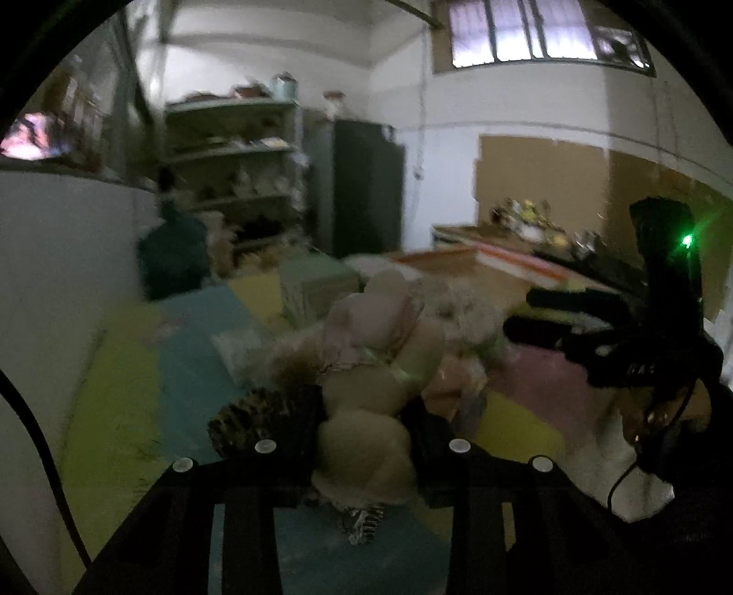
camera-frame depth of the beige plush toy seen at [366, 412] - 9.0 cm
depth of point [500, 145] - 139.5 cm
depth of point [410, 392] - 10.0 cm
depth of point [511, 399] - 20.9 cm
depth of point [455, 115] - 157.6 cm
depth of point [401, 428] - 8.5 cm
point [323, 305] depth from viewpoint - 27.9 cm
